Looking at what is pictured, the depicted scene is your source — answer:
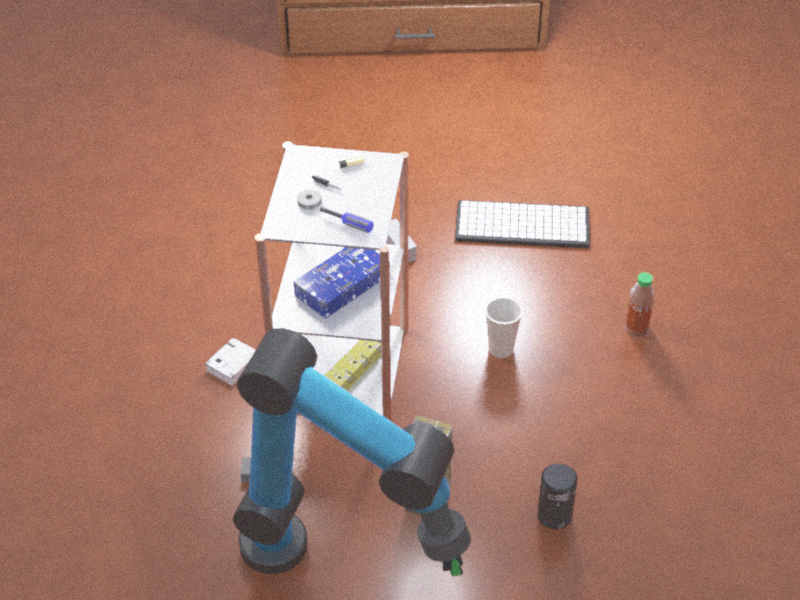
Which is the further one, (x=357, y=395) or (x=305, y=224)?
(x=357, y=395)

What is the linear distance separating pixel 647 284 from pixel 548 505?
55.5 centimetres

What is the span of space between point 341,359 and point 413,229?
46.3 centimetres

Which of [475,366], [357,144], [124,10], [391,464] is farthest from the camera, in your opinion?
[124,10]

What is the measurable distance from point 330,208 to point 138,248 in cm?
77.8

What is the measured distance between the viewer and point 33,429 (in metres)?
2.829

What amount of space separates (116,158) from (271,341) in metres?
1.327

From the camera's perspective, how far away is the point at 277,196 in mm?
2595

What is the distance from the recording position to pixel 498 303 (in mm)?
2929

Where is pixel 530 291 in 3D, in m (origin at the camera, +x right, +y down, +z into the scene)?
(0.284, -0.018, 3.096)

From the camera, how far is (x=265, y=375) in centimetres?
219.4

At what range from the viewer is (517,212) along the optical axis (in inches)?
128.01

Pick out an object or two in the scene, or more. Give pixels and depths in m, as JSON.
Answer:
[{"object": "can", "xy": [557, 496], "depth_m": 2.579}, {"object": "gear", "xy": [309, 199], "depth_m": 2.571}]

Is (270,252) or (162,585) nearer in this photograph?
(162,585)

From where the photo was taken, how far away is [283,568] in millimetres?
2577

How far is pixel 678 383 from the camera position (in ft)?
9.542

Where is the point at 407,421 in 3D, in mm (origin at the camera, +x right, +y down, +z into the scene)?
(15, 242, 2840)

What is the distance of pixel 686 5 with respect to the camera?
3865 millimetres
